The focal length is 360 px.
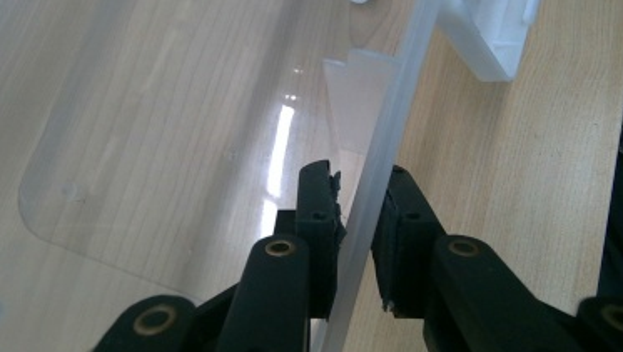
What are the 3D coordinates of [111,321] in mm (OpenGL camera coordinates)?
(-101, -73, -183)

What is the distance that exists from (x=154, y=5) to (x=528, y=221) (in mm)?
228

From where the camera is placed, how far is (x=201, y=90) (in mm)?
196

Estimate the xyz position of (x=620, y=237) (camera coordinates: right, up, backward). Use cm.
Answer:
(20.1, -4.0, -23.2)

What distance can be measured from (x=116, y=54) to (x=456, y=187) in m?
0.198

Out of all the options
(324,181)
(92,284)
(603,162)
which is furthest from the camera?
(92,284)

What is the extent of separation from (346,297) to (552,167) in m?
0.138

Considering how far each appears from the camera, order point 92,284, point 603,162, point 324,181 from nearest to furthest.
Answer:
1. point 324,181
2. point 603,162
3. point 92,284

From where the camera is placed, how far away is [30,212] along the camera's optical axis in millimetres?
196

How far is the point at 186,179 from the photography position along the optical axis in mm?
189

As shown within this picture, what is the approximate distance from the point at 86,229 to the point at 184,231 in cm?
5.4

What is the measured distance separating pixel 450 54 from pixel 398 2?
0.039 m

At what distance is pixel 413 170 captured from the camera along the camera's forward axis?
0.573 ft

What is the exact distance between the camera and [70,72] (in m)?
0.207

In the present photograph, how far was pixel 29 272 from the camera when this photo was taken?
0.626ft

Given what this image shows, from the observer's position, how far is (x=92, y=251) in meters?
0.189

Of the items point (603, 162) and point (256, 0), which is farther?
point (256, 0)

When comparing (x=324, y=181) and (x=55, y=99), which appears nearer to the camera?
(x=324, y=181)

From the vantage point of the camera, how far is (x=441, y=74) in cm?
18.0

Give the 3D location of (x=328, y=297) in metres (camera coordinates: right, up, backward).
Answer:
(0.004, -0.027, -0.080)

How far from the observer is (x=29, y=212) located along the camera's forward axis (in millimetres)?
196

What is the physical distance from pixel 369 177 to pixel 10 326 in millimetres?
211

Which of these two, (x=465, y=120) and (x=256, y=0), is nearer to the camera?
(x=465, y=120)
